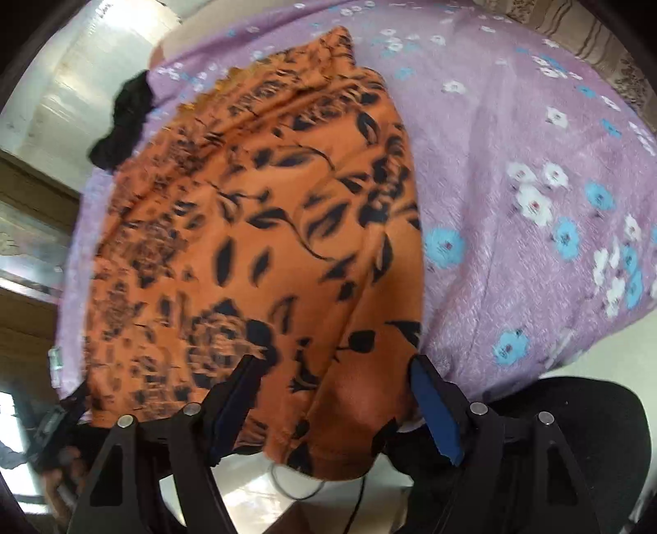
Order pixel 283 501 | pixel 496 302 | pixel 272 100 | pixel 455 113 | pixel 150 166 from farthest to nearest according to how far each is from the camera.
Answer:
pixel 283 501 > pixel 150 166 > pixel 272 100 > pixel 455 113 > pixel 496 302

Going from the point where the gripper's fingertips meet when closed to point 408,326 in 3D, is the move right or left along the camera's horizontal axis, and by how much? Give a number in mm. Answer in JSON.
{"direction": "right", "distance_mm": 35}

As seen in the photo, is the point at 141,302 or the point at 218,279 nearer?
the point at 218,279

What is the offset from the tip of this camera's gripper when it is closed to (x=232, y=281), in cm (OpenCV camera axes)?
(-6.4, -4.0, 2.3)

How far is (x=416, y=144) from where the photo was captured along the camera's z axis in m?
0.142

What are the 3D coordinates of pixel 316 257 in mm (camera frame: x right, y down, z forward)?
(-8, -16, 135)

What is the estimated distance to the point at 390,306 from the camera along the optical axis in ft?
0.379

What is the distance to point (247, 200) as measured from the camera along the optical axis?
0.538ft

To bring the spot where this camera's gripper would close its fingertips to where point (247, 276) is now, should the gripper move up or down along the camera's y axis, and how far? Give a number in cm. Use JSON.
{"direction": "up", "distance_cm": 4.3}

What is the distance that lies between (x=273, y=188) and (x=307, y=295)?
79 millimetres

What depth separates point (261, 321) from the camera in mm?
138

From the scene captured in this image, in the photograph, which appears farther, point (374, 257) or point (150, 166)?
point (150, 166)

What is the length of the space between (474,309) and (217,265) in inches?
6.25

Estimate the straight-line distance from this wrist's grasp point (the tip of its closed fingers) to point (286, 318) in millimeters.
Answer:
32

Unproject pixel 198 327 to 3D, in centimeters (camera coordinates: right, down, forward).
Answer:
(-9.1, 2.8, 15.6)

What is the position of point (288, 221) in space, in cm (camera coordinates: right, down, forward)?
(-2.5, -3.9, 14.7)

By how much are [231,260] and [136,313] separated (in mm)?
138

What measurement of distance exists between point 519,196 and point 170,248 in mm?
265

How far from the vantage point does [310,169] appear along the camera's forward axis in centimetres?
15.0

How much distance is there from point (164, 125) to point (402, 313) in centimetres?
59.5

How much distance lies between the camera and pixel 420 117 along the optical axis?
5.75 inches

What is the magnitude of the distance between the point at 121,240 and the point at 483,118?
0.410 meters

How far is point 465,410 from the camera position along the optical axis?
0.071 meters

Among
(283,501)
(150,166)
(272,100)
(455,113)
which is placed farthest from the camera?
(283,501)

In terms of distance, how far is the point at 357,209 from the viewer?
0.132 m

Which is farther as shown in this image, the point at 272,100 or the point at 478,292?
the point at 272,100

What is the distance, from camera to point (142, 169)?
272mm
